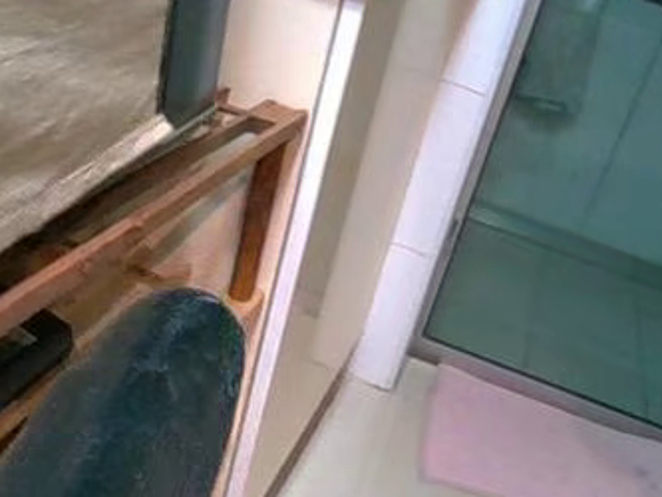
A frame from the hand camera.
> Looking at this photo, what's the depth of point (32, 189) (centimetres)?
Around 36.5 centimetres.
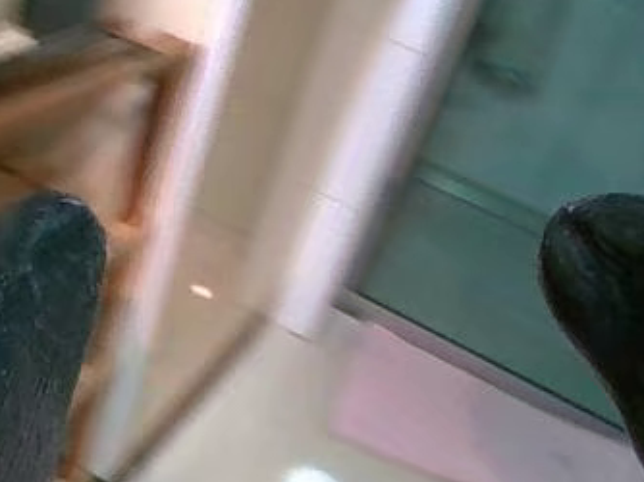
> Looking at this photo, what's the depth of point (29, 396) (centimetres)?
Around 7.2 centimetres.
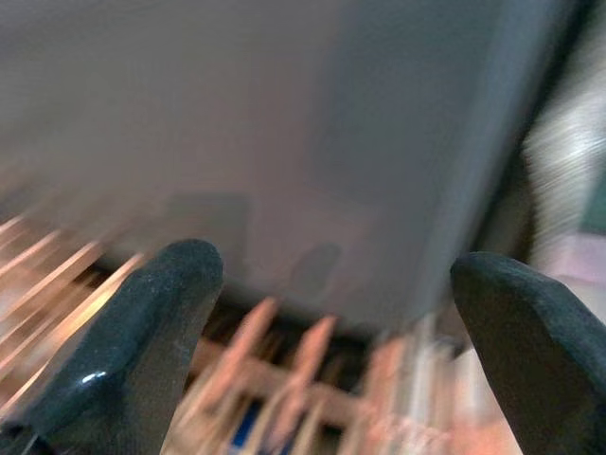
> Looking at this photo, what's the depth of point (383, 263) (centimetres)?
Around 21.9 centimetres.
